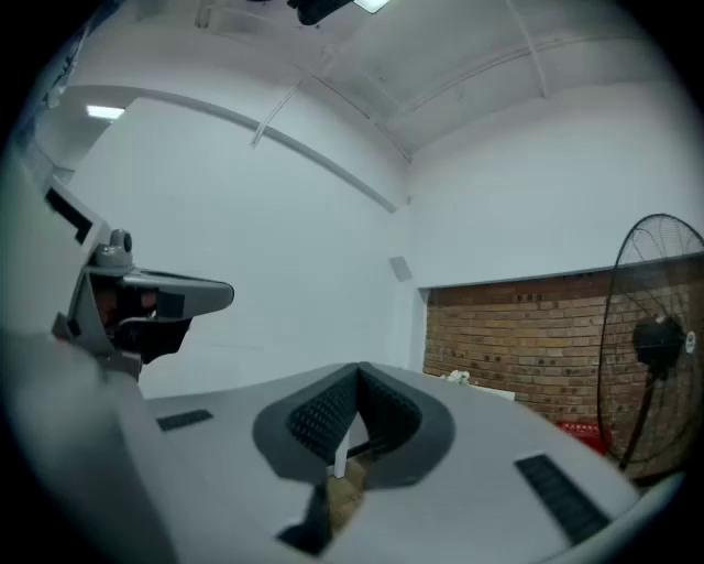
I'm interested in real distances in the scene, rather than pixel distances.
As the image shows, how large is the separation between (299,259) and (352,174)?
0.768 m

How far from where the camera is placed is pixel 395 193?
1.441m

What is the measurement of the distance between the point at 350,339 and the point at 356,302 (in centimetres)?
25.5

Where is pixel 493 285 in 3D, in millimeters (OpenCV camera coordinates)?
(995, 32, 1002)

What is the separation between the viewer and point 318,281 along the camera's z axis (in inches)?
37.79

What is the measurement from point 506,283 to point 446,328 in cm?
57.3

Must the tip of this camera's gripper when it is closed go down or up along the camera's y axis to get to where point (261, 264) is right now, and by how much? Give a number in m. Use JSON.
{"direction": "up", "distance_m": 0.136}

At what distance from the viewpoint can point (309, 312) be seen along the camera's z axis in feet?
2.969

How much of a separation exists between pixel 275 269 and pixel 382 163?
1378 mm

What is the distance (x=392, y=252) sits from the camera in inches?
53.40

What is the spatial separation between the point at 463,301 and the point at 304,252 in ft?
3.953

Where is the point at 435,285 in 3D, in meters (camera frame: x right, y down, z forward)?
(0.615, 0.035, 1.221)

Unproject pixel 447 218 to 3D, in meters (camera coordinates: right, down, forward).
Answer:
(0.754, -0.521, 1.226)

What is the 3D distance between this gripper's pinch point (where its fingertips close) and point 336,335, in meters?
0.941

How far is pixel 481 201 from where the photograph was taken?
1017 millimetres

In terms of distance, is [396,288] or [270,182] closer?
[270,182]

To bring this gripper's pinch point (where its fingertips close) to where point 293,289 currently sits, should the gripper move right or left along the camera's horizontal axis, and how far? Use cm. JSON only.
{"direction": "left", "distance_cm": 33.5}

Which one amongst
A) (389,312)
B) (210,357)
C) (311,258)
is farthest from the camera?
(389,312)

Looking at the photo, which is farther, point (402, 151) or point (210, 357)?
point (402, 151)

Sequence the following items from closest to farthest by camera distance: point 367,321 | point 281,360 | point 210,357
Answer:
point 210,357 → point 281,360 → point 367,321

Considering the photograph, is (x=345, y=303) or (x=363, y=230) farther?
(x=363, y=230)

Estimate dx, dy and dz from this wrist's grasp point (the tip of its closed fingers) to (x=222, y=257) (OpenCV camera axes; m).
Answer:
(-0.621, -0.167, 0.544)

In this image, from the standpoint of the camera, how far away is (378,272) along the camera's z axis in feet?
4.245

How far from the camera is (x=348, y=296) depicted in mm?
1084

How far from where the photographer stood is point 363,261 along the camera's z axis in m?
1.202

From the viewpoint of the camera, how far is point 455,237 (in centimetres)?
114.9

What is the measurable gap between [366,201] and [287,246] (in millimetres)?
793
